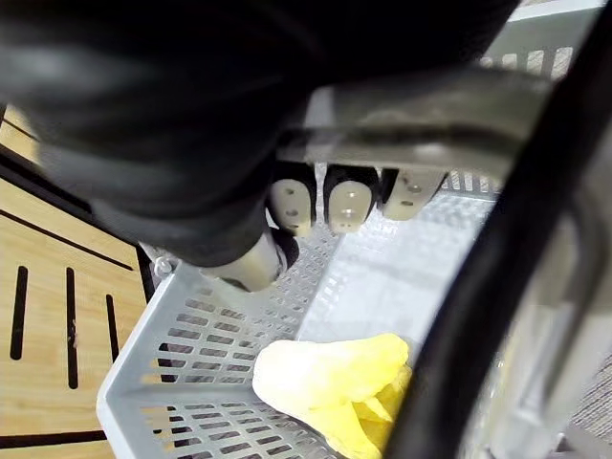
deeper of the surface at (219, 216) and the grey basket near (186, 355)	the grey basket near (186, 355)
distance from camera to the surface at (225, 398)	27.4cm
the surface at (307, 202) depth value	9.5cm
